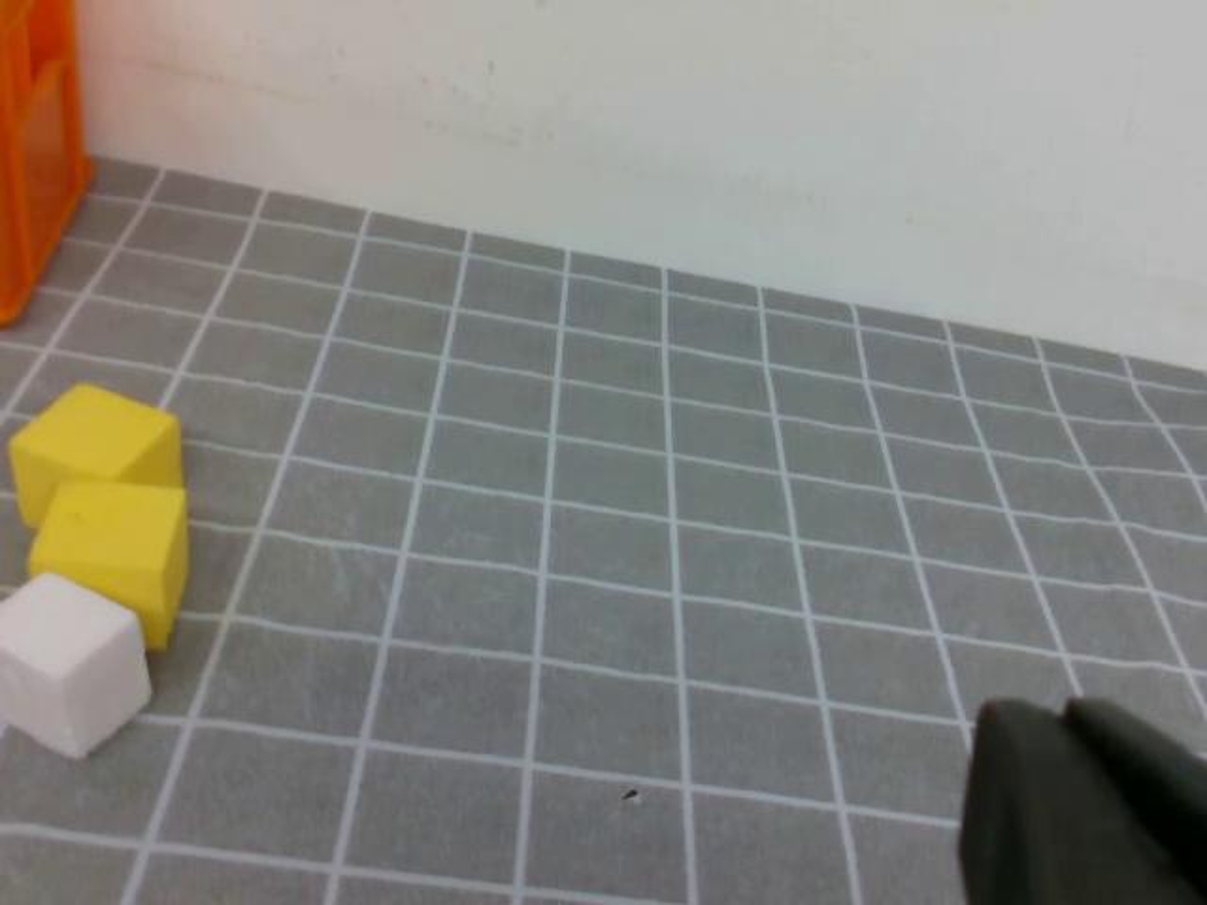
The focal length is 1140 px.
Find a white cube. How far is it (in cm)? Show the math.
Location: (65, 662)
Edges: (75, 583), (75, 756)
Size in the image = 756 - 583 = 173 px
Actual size: about 4.8 cm
Depth = focal length * actual size / size in the image = 1140 * 4.8 / 173 = 31.6 cm
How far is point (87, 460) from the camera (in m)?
0.361
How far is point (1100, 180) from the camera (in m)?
0.610
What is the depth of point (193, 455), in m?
0.431
